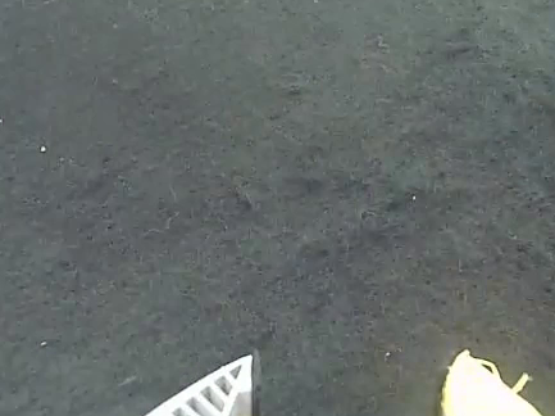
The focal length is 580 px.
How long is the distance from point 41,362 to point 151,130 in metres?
0.081

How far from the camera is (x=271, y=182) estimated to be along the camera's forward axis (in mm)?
189

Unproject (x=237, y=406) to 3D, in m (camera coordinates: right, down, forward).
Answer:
(-0.007, 0.037, 0.108)

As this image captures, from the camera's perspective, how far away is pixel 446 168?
190mm

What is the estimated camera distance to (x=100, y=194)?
0.189 metres

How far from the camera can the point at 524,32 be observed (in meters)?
0.213

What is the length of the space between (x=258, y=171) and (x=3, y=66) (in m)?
0.101

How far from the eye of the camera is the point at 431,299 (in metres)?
0.171

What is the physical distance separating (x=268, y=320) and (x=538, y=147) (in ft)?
0.347

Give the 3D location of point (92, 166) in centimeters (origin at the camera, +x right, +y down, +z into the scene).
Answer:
(-6.0, -1.4, 19.3)

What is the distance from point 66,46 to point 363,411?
162 millimetres

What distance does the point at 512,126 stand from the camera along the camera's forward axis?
196 mm

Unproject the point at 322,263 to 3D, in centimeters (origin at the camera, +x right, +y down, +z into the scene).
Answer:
(1.4, 1.7, 17.6)

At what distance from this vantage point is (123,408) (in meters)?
0.160

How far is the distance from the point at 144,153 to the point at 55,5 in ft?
0.248

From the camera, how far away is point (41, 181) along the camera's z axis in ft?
0.627

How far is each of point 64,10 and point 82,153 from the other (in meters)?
0.064

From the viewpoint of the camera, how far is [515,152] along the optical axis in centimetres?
19.1
